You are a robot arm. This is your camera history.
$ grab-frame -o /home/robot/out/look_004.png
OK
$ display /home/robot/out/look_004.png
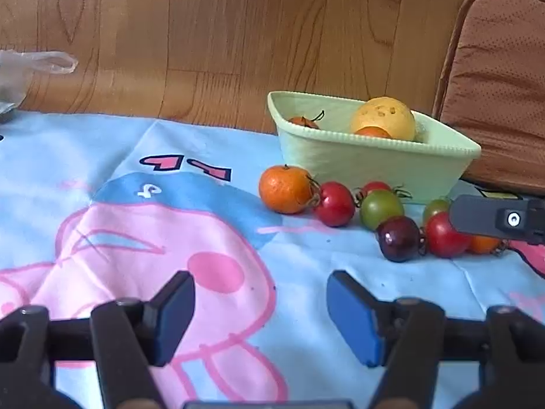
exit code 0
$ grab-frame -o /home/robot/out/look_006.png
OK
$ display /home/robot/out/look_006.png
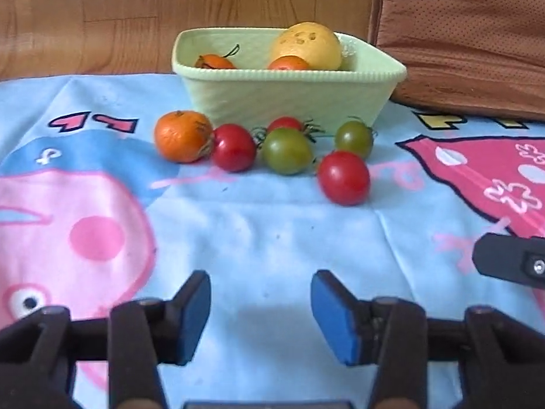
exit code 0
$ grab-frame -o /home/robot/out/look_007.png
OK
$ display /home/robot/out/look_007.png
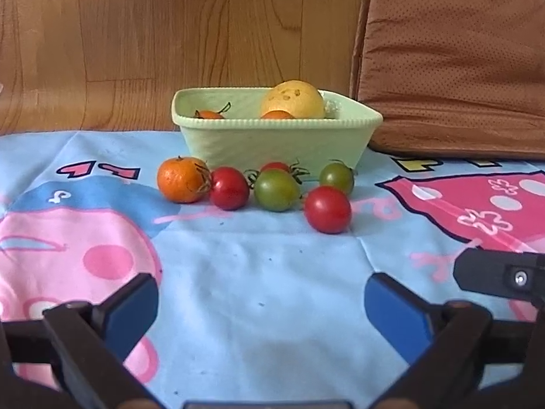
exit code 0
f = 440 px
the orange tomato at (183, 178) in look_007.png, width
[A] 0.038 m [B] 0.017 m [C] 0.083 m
[A] 0.038 m
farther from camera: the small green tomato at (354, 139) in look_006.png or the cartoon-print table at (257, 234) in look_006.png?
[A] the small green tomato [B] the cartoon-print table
[A] the small green tomato
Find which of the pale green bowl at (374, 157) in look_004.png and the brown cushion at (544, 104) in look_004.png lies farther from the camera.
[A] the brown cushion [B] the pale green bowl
[A] the brown cushion
